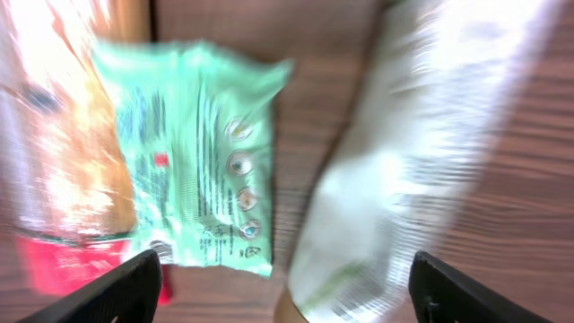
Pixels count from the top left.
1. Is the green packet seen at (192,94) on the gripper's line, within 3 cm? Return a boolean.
False
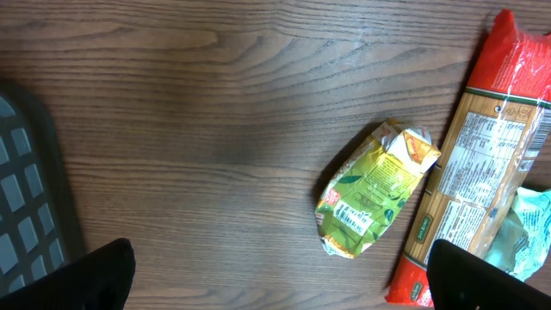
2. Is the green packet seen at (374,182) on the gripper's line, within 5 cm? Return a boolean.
False
